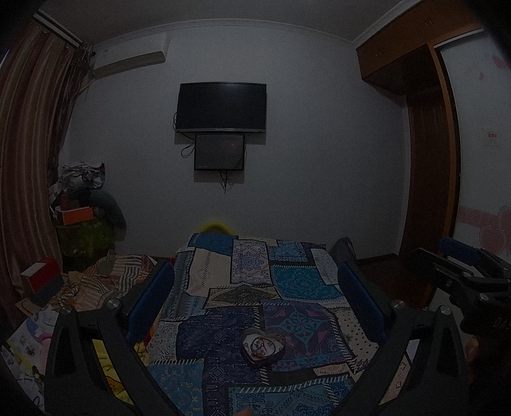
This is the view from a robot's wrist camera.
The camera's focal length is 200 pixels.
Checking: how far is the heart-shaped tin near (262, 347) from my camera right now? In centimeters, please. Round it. 35cm.
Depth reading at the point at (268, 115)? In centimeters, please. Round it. 155cm.
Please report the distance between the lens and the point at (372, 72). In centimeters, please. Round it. 138cm.
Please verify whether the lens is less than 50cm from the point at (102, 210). No.
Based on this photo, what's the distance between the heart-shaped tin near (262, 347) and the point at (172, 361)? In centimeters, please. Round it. 21cm.
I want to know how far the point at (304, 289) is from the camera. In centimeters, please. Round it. 72cm.
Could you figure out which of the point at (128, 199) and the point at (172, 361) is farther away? The point at (128, 199).
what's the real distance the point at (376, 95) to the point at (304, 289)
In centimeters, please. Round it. 214cm.
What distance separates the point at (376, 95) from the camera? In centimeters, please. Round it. 163cm.
